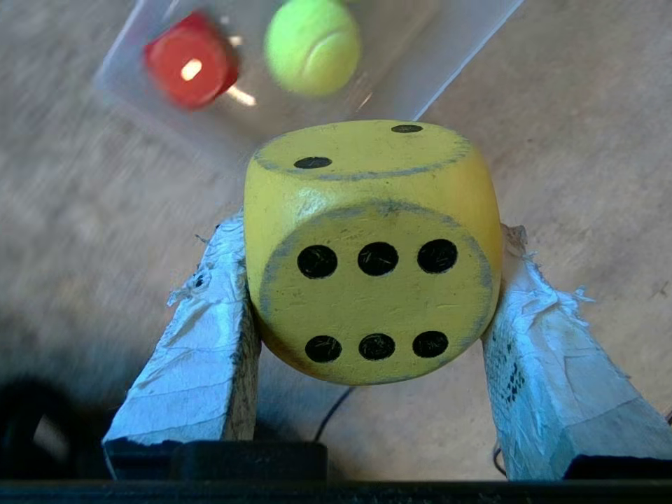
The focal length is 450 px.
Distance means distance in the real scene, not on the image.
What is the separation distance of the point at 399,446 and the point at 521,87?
0.525 meters

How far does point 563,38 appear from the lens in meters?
0.378

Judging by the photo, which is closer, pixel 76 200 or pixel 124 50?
pixel 124 50

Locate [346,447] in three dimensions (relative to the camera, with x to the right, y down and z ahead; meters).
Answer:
(0.015, 0.284, 0.655)

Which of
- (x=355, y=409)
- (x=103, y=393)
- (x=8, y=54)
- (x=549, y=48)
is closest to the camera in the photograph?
(x=8, y=54)

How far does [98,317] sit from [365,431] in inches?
15.38

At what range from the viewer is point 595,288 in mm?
554

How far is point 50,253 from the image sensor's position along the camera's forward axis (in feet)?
1.322

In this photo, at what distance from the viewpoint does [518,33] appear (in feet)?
1.212

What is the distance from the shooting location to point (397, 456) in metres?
0.692

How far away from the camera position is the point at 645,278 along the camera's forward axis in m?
0.561

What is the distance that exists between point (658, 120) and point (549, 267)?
180mm

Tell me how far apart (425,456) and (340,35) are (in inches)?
25.02

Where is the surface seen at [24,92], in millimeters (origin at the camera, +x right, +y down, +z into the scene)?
(-232, -119, 332)

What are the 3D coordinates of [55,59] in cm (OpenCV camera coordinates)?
(-20.3, -13.9, 32.3)

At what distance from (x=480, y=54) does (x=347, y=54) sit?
13.9 centimetres

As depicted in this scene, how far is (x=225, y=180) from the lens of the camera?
1.291 ft

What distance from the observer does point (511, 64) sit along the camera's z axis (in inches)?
15.03

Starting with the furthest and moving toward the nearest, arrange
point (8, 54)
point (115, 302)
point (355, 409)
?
point (355, 409)
point (115, 302)
point (8, 54)

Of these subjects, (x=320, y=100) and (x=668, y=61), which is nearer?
(x=320, y=100)

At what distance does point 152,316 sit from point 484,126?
1.213 ft

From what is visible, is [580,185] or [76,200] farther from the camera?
[580,185]

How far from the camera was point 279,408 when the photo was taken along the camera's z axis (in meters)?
0.573
